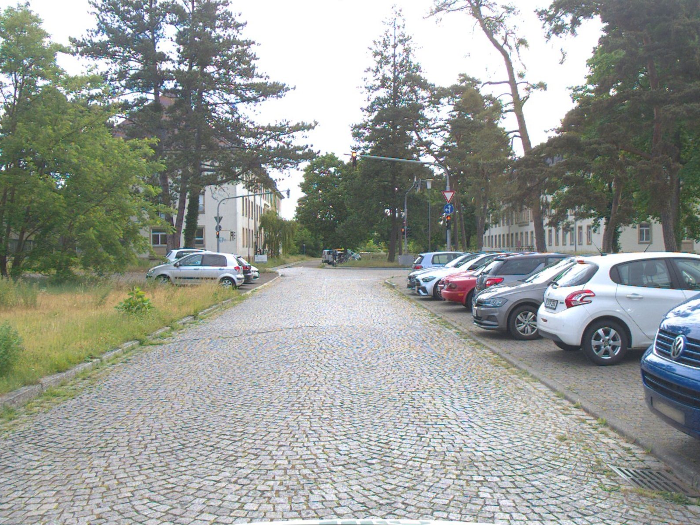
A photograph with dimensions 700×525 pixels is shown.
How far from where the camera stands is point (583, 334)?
990cm

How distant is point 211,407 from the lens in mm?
6922

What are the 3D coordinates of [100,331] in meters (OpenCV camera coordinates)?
(-4.31, 1.14, 12.14)

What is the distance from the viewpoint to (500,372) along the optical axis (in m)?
9.45

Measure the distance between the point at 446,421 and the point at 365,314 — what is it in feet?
35.8

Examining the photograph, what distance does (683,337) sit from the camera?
5.42 m

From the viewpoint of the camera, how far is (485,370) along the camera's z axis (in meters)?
9.51

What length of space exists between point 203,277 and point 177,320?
1211 centimetres

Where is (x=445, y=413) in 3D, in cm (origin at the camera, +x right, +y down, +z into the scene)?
(89, 135, 663)

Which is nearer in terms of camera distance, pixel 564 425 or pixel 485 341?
pixel 564 425

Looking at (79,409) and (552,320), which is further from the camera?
(552,320)

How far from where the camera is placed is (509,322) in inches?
504

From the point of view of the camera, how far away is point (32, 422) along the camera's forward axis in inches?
267

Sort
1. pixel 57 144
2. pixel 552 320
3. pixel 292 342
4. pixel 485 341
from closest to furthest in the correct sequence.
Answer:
1. pixel 552 320
2. pixel 292 342
3. pixel 485 341
4. pixel 57 144

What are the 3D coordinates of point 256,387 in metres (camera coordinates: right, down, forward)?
(-1.05, 1.33, 7.89)

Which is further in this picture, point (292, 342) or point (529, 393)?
point (292, 342)

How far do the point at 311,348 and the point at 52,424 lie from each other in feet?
16.5

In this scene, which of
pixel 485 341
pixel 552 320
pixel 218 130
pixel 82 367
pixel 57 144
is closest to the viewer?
pixel 82 367

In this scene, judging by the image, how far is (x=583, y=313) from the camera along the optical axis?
32.6 feet

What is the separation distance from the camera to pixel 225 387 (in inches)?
310

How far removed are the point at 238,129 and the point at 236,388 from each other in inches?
1545

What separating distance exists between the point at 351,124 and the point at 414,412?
66.5 meters

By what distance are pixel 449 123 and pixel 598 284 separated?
190 ft
